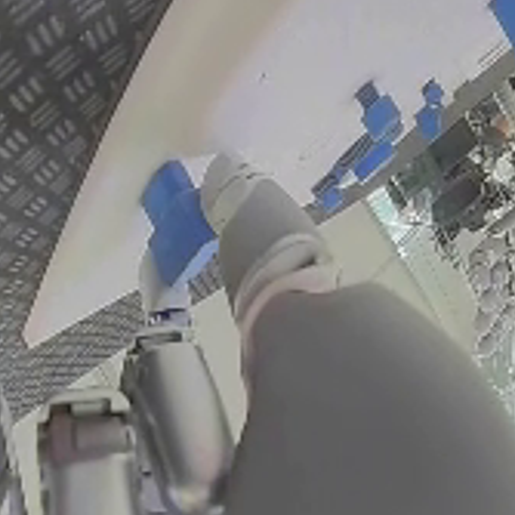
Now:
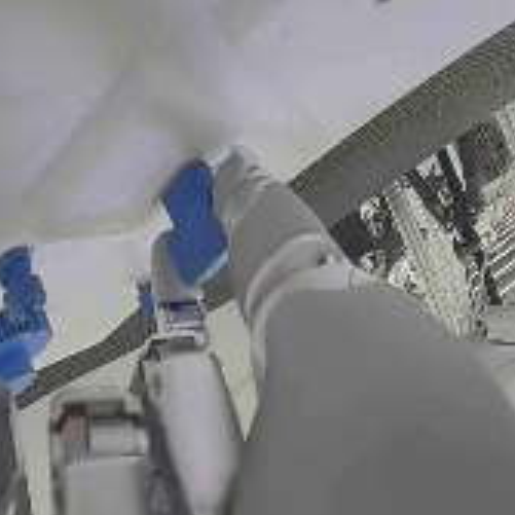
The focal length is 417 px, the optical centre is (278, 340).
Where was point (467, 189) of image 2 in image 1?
out of view
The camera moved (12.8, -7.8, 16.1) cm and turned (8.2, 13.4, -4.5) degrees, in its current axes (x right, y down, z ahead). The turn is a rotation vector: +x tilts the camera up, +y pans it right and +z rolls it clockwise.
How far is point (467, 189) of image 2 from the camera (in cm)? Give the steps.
Match in image 1: out of view, so can't triangulate
Estimated depth ~ 69.1 cm
